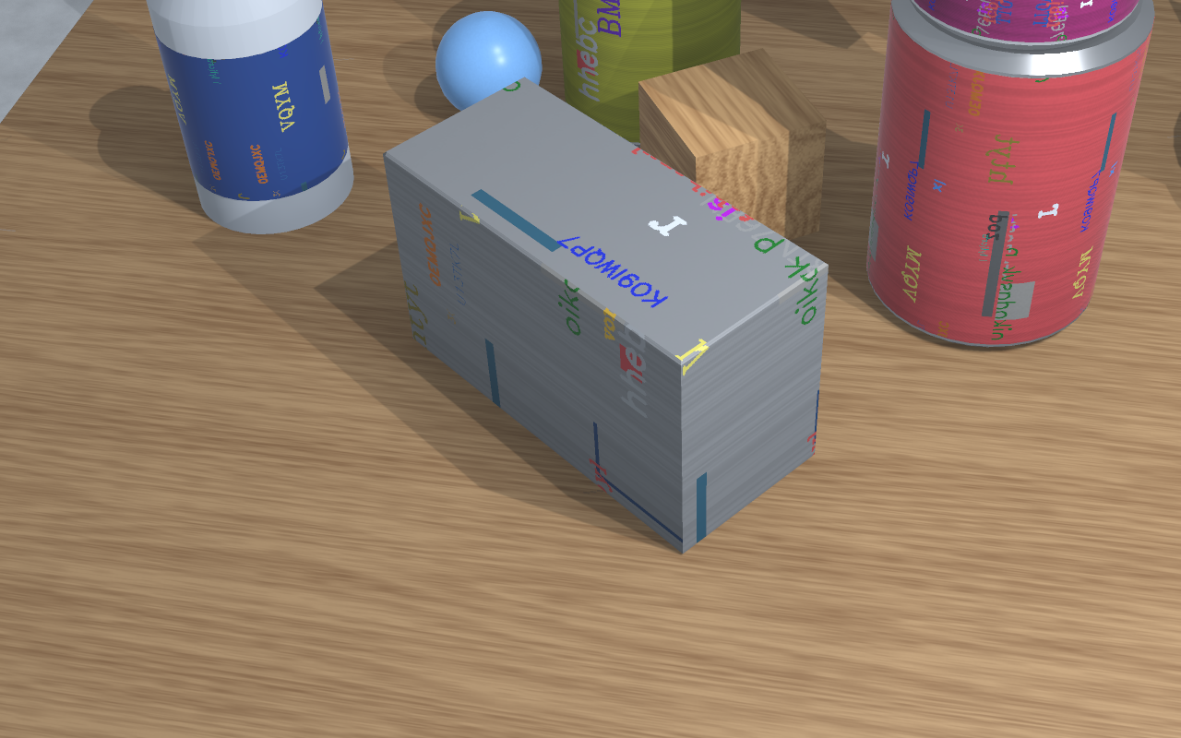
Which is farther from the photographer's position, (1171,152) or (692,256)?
(1171,152)

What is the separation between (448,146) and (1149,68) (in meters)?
0.297

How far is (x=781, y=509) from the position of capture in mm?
480

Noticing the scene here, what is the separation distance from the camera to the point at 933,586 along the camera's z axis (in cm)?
45.8

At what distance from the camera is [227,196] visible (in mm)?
573

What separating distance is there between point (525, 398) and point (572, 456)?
0.89 inches

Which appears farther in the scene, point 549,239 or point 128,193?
point 128,193

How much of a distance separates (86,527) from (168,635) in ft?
0.169

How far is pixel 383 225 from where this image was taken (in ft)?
1.913

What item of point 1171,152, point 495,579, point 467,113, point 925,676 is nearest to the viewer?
point 925,676

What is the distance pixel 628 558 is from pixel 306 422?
0.116 meters

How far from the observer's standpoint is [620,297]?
0.435m

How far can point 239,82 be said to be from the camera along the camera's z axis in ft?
1.764

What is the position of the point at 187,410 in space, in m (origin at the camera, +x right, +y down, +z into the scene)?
(-0.127, 0.013, 0.521)

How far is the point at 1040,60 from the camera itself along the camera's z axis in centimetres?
44.8

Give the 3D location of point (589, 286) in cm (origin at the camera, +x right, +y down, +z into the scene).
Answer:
(0.0, -2.2, 43.9)

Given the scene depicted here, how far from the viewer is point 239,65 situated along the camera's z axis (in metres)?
0.534
